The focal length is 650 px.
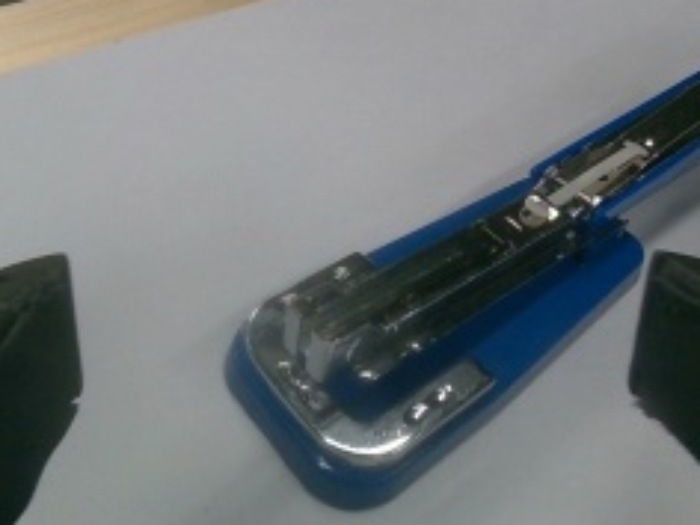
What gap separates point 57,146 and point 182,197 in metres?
0.053

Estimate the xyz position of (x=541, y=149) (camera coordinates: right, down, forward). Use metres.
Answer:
(0.074, -0.044, 0.260)

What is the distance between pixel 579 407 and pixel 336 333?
0.260 ft

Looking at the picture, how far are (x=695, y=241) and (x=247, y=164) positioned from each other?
158mm

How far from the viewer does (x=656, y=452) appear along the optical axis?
17.4 centimetres

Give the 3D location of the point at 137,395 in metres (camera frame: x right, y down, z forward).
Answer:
(-0.055, 0.034, 0.162)

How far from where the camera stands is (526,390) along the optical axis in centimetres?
18.1

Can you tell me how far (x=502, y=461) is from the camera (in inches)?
6.53

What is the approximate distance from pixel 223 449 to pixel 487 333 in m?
0.075

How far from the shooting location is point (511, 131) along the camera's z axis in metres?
0.266

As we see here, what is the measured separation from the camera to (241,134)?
241 mm

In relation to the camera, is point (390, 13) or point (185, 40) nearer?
point (185, 40)

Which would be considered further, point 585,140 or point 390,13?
point 390,13

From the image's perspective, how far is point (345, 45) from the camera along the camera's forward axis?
296 millimetres

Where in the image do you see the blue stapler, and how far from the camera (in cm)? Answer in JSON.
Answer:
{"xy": [487, 289], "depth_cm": 17.1}

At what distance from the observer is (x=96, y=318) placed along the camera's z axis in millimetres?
176

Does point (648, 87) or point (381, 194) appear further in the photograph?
point (648, 87)

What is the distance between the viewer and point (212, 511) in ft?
0.478
